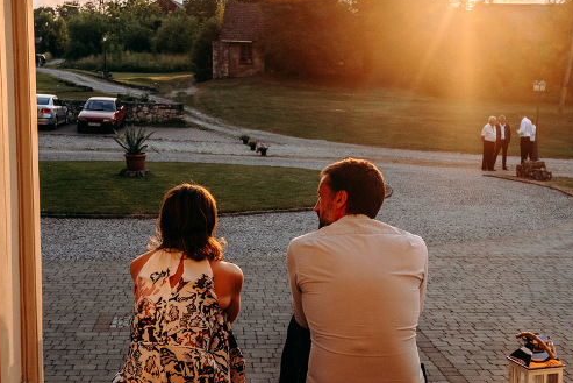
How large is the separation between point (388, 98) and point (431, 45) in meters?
5.63

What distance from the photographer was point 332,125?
36.7m

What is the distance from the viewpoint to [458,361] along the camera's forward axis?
6.44 meters

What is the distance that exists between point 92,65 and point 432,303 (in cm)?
6245

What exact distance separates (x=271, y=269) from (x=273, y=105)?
33043 mm

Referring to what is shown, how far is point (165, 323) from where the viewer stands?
3351 millimetres

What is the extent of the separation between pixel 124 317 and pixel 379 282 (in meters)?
4.88

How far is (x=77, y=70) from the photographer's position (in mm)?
65086

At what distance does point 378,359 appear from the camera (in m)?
3.19

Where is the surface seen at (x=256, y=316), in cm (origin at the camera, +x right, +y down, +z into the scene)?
(-30, 123, 770)

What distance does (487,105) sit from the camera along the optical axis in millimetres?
45984

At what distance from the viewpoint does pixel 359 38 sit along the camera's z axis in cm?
5283

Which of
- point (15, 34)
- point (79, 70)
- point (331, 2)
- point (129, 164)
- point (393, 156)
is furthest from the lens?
point (79, 70)

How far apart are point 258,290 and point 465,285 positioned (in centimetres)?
251

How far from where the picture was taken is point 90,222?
13.1 meters

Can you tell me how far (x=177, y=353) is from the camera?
10.9 feet

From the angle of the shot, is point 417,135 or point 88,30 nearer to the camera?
point 417,135

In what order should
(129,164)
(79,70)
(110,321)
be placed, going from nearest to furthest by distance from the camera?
(110,321) < (129,164) < (79,70)

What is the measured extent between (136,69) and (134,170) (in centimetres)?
4942

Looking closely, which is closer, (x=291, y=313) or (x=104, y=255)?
(x=291, y=313)

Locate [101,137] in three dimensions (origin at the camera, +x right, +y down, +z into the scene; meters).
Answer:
(-7.16, -2.07, 30.52)

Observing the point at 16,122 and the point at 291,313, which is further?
the point at 291,313

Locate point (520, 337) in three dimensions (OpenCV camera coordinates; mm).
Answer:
(1164, 723, 3853)
